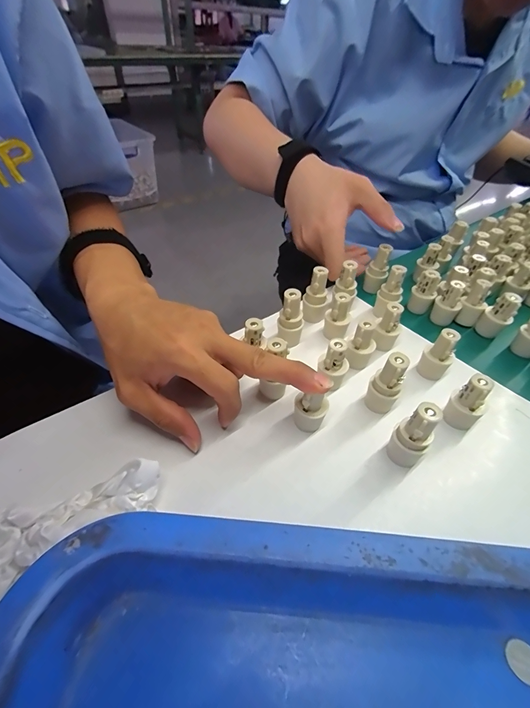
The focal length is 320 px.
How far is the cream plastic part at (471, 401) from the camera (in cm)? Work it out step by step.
Edges: (491, 379), (448, 424)
Actual span ≈ 4.4 cm
Span in pixels = √((491 - 448)² + (424 - 379)²) = 62 px
Distance from the camera = focal length · actual span / span in pixels = 320 · 4.4 / 62 = 22.7 cm
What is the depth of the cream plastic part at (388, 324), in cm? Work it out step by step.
Edges: (400, 304), (377, 350)
Actual span ≈ 4.5 cm
Span in pixels = √((400 - 377)² + (350 - 304)²) = 51 px
Distance from the camera = focal length · actual span / span in pixels = 320 · 4.5 / 51 = 28.2 cm
